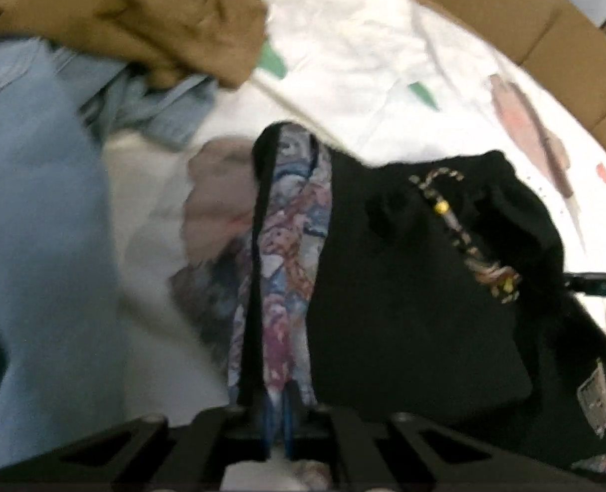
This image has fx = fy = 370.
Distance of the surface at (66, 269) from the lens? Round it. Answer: 13 cm.
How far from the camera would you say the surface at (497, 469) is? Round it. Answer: 6 cm.
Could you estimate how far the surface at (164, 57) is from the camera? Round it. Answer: 29 cm.
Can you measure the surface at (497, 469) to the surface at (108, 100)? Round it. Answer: 35 cm.
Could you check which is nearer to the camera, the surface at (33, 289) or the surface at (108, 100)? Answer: The surface at (33, 289).
